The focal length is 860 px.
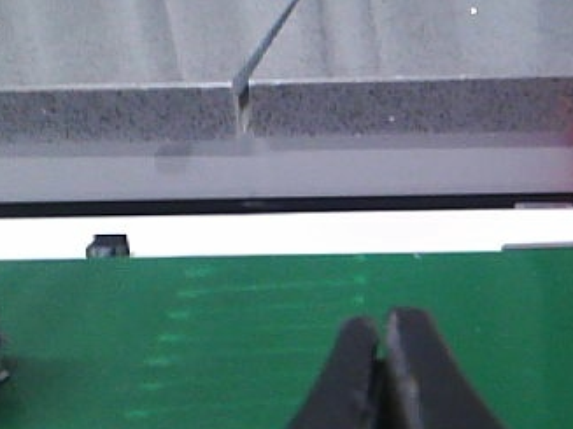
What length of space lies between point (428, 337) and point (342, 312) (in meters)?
0.25

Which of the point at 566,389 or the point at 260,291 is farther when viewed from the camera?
the point at 260,291

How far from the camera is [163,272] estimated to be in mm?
395

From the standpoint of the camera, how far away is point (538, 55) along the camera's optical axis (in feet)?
1.76

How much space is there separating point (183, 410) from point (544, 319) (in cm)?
13.9

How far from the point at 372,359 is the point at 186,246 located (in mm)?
462

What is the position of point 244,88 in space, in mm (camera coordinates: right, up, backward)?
(-27, 79, -544)

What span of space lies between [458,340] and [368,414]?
24.5cm

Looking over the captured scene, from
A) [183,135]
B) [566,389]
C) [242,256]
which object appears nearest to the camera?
[566,389]

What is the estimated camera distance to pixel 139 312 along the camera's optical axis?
0.37 metres

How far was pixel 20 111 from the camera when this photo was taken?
0.56m

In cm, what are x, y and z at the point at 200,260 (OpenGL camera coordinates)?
(-3.8, -2.0, -40.1)

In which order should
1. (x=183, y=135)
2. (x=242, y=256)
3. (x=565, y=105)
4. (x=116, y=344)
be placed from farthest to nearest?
(x=183, y=135)
(x=565, y=105)
(x=242, y=256)
(x=116, y=344)

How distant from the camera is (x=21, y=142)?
578 mm

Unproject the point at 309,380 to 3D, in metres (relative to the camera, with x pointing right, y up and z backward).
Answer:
(0.009, -0.060, -0.317)

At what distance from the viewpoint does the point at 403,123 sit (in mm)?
530

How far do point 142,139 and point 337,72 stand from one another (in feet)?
0.43

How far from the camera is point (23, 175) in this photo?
0.61 m

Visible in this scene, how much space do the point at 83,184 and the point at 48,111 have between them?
64 millimetres

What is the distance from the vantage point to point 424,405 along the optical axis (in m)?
0.09

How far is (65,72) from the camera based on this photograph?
57.9cm

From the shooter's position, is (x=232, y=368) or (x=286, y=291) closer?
(x=232, y=368)

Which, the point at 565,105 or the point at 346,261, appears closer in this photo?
the point at 346,261
